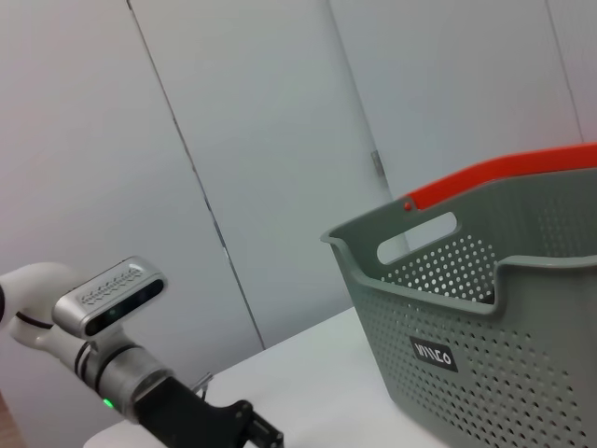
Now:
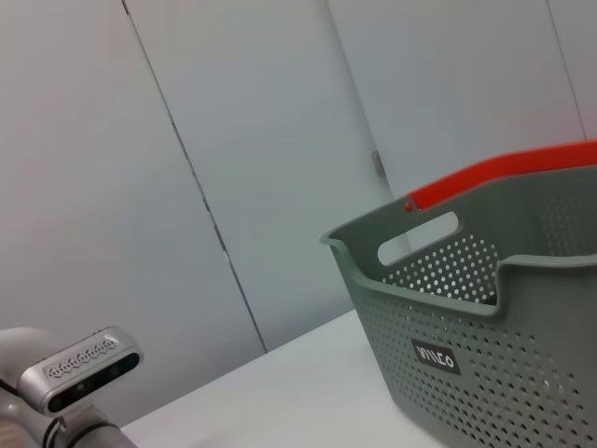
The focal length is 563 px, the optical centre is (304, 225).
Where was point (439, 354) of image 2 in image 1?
[437, 351]
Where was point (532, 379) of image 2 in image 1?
[527, 376]
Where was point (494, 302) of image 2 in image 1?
[492, 301]
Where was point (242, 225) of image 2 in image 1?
[242, 223]
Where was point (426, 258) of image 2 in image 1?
[425, 257]
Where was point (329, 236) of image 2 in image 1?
[329, 235]
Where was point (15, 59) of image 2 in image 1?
[18, 54]
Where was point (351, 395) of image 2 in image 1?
[348, 391]
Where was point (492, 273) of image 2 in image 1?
[490, 273]
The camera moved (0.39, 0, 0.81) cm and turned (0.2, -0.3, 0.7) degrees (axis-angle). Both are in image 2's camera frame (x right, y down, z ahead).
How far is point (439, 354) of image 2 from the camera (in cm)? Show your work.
In image 1: (437, 351)
Lens distortion: small
Without the rotation = (437, 351) rotated by (-0.2, 0.3, -0.7) degrees = (442, 352)
Shift in x = 442 - 439 = 3 px, too small to triangulate
Estimated depth ≈ 44.0 cm
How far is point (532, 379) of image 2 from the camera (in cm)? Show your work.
In image 1: (527, 376)
Lens distortion: small
Without the rotation = (527, 376) rotated by (-0.2, 0.3, -0.7) degrees = (532, 376)
Shift in y = 376 - 379 = -3 px, too small to triangulate
Estimated depth ≈ 35.8 cm
